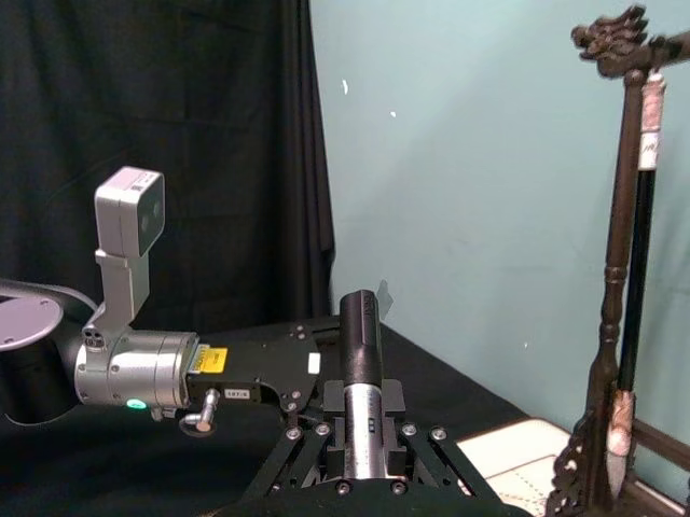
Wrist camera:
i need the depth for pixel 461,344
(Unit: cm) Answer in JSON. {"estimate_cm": 57.9}
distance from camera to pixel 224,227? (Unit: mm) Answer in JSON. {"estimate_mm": 901}
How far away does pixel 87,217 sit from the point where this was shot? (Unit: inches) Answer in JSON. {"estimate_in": 30.3}
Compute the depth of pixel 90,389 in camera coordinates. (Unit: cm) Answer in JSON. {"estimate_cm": 29.7}
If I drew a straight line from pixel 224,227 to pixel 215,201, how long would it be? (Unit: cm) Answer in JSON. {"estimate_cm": 5.8}
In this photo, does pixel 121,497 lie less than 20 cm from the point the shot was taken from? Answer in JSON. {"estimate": false}
